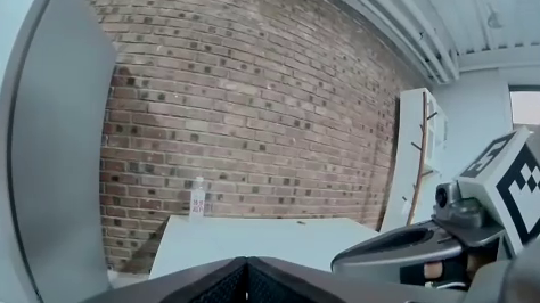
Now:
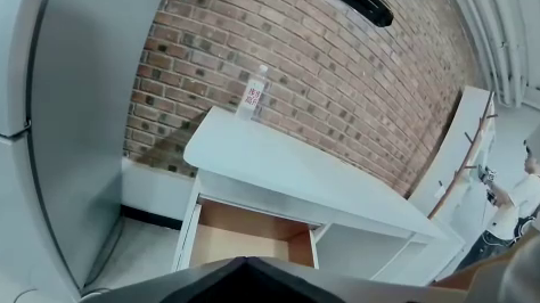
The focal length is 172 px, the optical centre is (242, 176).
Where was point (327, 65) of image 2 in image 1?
[257, 148]
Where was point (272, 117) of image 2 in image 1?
[224, 209]
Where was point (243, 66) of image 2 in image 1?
[185, 177]
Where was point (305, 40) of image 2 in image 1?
[231, 135]
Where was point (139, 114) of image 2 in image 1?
[112, 234]
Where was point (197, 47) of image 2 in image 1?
[143, 171]
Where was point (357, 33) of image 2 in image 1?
[276, 108]
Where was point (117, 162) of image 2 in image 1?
[104, 274]
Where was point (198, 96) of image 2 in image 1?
[156, 210]
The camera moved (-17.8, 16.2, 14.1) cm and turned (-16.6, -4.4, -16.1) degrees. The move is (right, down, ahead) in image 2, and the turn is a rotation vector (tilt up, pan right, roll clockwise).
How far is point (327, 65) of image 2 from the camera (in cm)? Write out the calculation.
In image 1: (257, 148)
Lens distortion: too large to triangulate
Estimated depth ~ 67.6 cm
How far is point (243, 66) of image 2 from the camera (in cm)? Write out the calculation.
In image 1: (185, 177)
Lens distortion: too large to triangulate
Estimated depth ~ 64.7 cm
